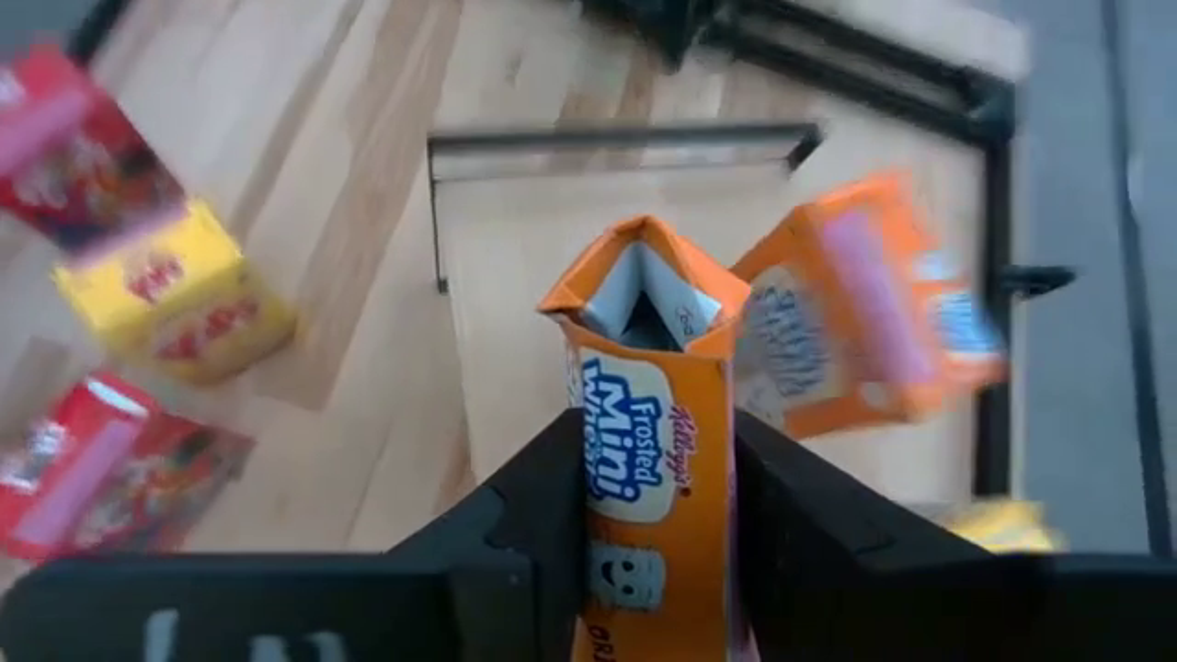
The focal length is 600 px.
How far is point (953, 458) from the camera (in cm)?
46.6
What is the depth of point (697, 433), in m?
0.08
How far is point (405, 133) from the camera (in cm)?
45.2
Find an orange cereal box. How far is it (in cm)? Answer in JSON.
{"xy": [872, 341], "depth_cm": 17.8}
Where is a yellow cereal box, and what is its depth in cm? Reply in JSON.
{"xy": [170, 295], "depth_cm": 27.3}
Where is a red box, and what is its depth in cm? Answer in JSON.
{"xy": [87, 182], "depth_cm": 31.5}
